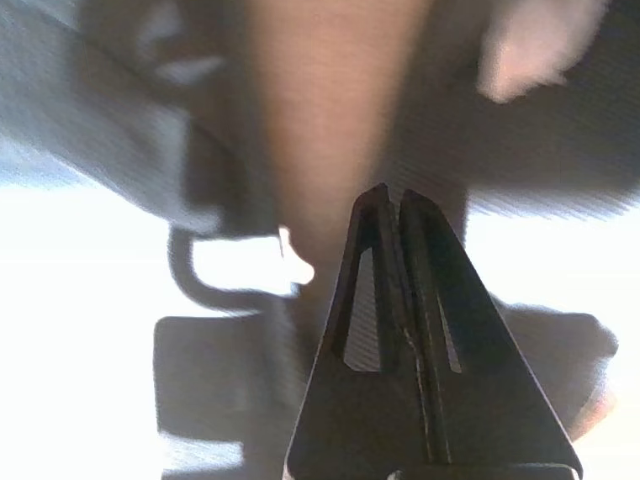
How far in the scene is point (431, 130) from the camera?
13.4 cm

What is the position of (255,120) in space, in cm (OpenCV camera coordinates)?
(-1.6, -2.9, 13.3)

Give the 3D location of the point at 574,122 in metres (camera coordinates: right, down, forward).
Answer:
(0.063, -0.029, 0.129)

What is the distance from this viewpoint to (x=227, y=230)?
143 millimetres

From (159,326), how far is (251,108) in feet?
0.214

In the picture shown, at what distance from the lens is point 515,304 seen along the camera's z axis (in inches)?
5.68

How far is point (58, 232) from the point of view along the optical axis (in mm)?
143

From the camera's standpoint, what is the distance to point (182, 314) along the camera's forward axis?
0.501 feet

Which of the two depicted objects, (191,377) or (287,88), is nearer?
(287,88)

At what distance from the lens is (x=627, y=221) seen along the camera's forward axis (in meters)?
0.137

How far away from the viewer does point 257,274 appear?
14.7 cm

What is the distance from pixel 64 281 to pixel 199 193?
4.3 cm

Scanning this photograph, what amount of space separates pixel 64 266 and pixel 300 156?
2.69 inches

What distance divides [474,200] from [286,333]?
2.41 inches

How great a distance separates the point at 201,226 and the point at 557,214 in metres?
0.093

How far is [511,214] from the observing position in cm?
13.9

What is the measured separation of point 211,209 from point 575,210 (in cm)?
9.5

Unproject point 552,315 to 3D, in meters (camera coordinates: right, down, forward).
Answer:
(0.063, 0.020, 0.144)

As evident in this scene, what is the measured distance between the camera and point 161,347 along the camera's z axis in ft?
0.501
